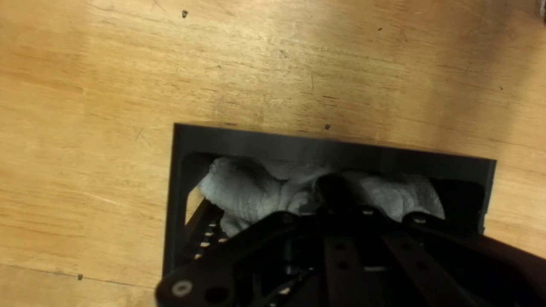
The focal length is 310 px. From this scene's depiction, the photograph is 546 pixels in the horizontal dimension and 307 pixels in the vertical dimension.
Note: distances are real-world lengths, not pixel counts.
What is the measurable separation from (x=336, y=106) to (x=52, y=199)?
243mm

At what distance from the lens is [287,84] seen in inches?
9.95

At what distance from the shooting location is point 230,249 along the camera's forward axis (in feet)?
0.33

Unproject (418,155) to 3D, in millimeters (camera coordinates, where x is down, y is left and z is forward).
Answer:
(0, -58, 126)

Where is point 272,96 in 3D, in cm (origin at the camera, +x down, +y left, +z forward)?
(-4.8, 0.2, 25.3)

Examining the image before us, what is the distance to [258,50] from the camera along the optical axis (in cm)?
24.9

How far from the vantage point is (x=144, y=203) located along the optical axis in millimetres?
258

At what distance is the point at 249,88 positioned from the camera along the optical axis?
252 mm

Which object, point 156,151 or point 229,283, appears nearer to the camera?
point 229,283

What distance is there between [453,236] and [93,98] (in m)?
0.26

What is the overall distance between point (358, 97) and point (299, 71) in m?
0.05

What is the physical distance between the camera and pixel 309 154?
127 mm

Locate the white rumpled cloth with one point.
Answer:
(245,187)

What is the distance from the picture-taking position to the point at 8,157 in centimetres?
24.9

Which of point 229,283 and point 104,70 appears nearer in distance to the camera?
point 229,283

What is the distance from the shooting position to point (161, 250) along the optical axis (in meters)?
0.26

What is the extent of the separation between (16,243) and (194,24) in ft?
0.76

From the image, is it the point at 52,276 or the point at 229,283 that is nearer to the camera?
the point at 229,283
